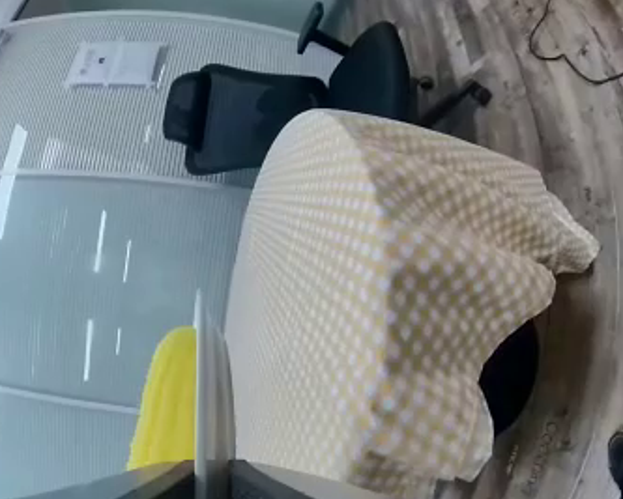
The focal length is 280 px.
Find the table. Give the pixel, then the depth in centimetres.
x=378, y=313, 23.3 cm
